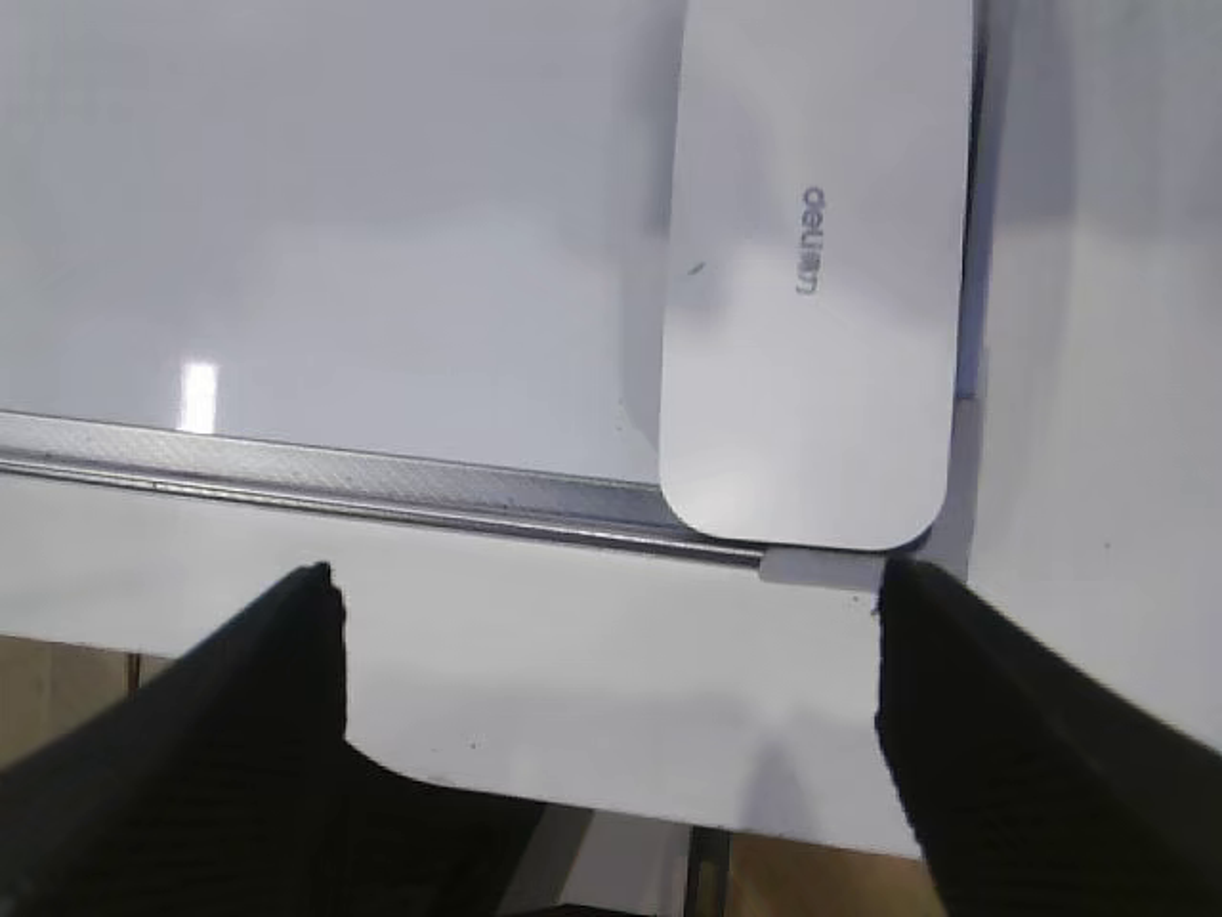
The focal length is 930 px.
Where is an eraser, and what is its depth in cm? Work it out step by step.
Pixel: (812, 268)
Opposite edges: (670, 260), (960, 277)
Size in the image = √((960 − 670)² + (277 − 260)²) = 290 px
Real size ≈ 6.3 cm
Depth = focal length × real size / size in the image = 930 × 6.3 / 290 = 20.2 cm
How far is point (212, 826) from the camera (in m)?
0.086
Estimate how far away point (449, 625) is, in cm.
25.6
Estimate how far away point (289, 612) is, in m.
0.103
